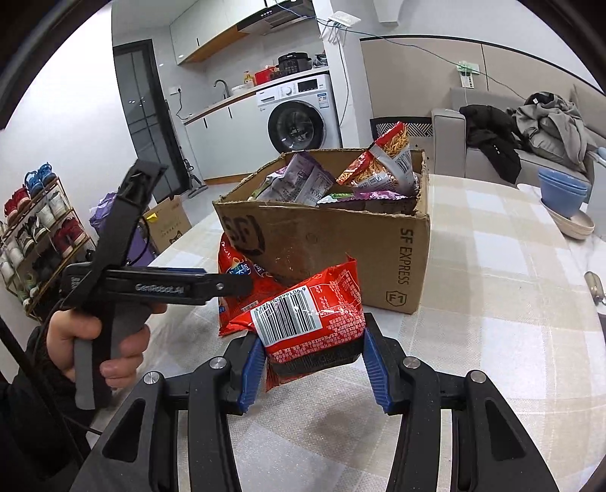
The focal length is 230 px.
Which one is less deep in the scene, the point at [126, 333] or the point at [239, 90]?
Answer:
The point at [126, 333].
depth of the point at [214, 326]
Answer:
24 cm.
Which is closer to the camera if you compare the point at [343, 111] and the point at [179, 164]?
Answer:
The point at [343, 111].
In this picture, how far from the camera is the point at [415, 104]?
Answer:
155 cm.
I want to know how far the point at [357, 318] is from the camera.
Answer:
10 cm.
